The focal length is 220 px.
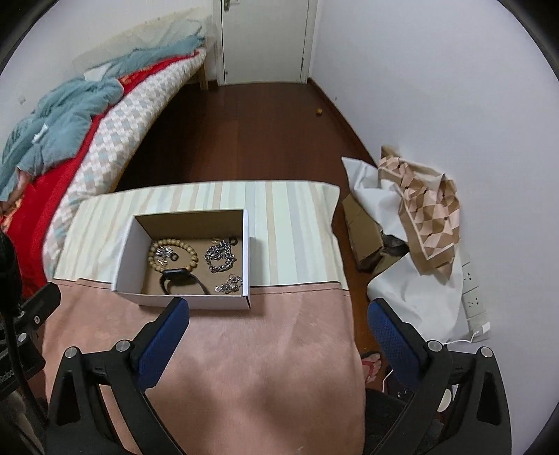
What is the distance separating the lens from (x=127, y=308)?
10.24 inches

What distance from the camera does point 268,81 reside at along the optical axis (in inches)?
70.67

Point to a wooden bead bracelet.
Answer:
(164, 243)

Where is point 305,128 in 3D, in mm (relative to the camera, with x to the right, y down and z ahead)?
(185, -725, 1300)

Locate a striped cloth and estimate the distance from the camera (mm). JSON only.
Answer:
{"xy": [289, 228], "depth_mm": 351}

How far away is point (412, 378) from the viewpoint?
0.06m

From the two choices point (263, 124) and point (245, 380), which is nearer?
point (245, 380)

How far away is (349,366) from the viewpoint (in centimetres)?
24.4

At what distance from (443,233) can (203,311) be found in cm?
64.8

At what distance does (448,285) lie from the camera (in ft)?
1.72

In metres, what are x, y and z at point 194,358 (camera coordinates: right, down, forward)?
(-0.111, 0.159, 0.237)

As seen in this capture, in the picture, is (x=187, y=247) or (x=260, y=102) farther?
(x=260, y=102)

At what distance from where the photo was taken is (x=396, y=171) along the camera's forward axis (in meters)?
0.71

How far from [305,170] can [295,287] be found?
2.905 ft

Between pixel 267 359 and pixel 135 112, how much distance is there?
0.87 m

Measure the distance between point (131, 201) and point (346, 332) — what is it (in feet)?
1.50

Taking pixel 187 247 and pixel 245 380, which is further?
pixel 187 247

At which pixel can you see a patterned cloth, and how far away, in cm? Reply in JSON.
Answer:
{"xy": [426, 206], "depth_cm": 56.9}

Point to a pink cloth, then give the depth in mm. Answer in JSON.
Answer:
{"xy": [251, 350], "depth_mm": 251}

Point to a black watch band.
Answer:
(181,277)

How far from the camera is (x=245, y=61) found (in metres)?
1.55

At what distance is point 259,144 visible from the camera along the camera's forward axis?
1.17 metres

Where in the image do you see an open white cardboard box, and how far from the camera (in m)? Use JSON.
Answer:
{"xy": [127, 251], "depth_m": 0.246}
